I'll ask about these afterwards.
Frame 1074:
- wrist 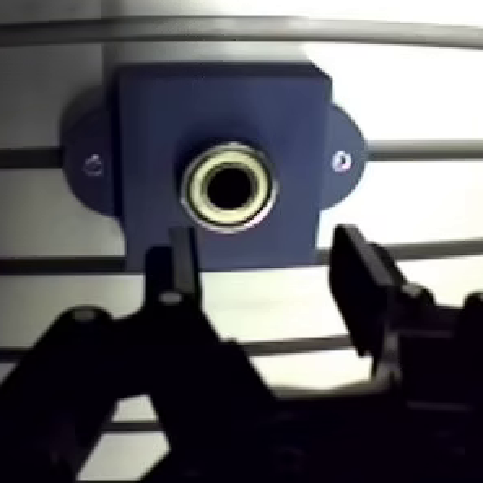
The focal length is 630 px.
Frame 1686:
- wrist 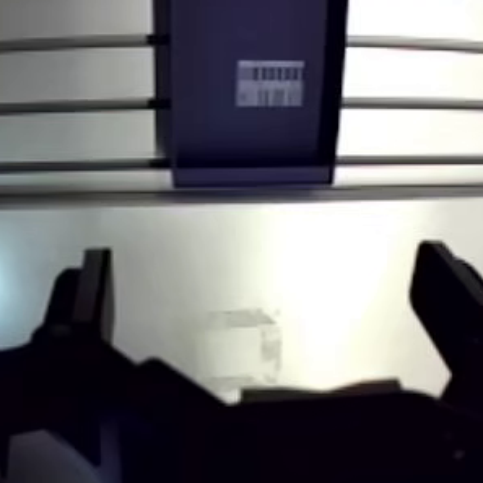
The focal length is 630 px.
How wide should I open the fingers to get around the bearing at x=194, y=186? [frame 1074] ~3.3 centimetres
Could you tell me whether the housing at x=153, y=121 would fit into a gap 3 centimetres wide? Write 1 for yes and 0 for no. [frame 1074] 0
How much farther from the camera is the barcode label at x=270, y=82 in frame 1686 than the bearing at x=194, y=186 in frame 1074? 24.3 centimetres
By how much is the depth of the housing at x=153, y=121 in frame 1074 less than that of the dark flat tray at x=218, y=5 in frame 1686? 22.1 centimetres
